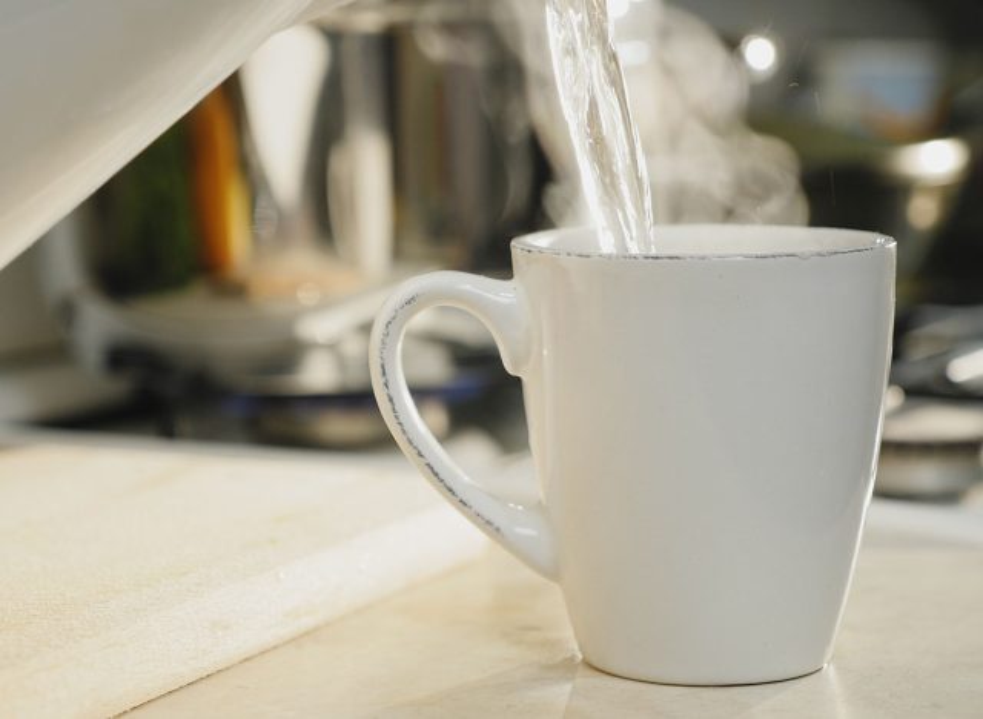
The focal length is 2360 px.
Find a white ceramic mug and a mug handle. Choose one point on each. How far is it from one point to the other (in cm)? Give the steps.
White ceramic mug: pixel (679, 438), depth ≈ 52.7 cm
Mug handle: pixel (409, 420), depth ≈ 56.0 cm
Difference in the image plane ≈ 6.2 cm
Depth difference = 56.0 − 52.7 = 3.3 cm
Distance = √(difference in the image plane² + depth difference²) = √(6.2² + 3.3²) = 7.0 cm
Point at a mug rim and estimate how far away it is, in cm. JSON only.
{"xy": [834, 238], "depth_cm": 56.9}
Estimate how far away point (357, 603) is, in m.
0.613
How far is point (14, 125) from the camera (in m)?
0.506
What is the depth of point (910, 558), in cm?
65.0
